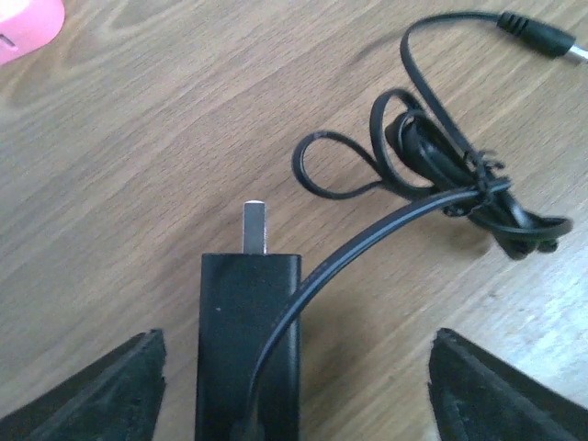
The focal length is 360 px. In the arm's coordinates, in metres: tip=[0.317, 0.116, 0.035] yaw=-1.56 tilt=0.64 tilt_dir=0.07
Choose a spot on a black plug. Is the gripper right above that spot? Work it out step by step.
Black plug: pixel (247, 354)
Going straight down, the gripper lands at: (295, 353)
Gap right in the image ≈ -0.011 m
Gap up in the image ≈ 0.002 m
Image right, in the arm's axes = (cos(yaw), sin(yaw)) = (cos(-1.56), sin(-1.56)) = (0.011, -1.000)
Image up, in the arm's axes = (-sin(yaw), cos(yaw)) = (1.000, 0.011)
Move = gap right * image right + gap up * image up = -0.011 * (0.011, -1.000) + 0.002 * (1.000, 0.011) = (0.002, 0.011) m
Target = tip + move = (0.317, 0.116) + (0.002, 0.011) = (0.319, 0.127) m
Length of the move = sqrt(0.002^2 + 0.011^2) = 0.011 m
Lined up (within 0.02 m)? 0.011 < 0.02, so yes
